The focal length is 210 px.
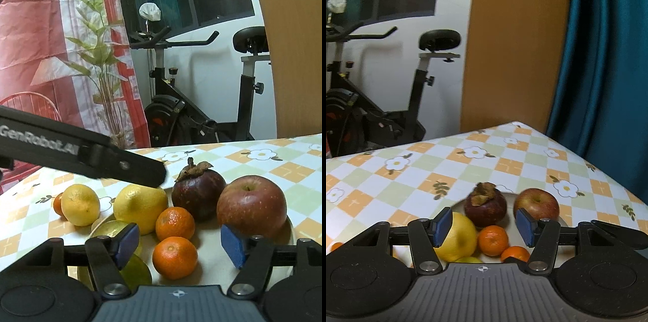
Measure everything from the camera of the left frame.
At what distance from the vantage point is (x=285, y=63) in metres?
0.452

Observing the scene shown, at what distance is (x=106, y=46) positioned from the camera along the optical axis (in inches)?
42.03

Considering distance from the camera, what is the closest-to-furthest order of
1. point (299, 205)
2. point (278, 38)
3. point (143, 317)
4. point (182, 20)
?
point (143, 317), point (299, 205), point (278, 38), point (182, 20)

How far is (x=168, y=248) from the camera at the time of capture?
16.0 centimetres

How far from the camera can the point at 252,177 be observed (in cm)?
17.7

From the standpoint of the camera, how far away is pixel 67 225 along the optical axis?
0.287 meters

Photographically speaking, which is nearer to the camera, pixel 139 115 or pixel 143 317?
pixel 143 317

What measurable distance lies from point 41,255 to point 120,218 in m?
0.144

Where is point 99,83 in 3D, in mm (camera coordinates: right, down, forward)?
(-335, -416, 1089)

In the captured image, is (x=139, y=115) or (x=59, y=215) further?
(x=139, y=115)

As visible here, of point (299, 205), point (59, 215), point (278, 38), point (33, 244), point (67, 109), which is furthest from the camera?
point (67, 109)

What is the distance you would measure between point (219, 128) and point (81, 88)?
2.414ft

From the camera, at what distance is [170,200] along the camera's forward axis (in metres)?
0.263

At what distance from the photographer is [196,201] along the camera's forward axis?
205 mm

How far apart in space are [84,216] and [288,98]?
54.3 cm

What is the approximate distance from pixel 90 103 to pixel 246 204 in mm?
1078

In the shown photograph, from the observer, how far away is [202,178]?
0.697ft

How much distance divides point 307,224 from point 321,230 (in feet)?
0.057

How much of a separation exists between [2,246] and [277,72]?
0.705 m

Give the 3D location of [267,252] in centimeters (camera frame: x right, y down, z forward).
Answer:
(4.2, 3.6, 7.3)

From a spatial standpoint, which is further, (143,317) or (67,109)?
(67,109)

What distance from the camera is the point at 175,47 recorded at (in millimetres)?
1405

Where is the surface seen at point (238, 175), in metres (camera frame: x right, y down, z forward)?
(0.117, 0.022, 0.316)
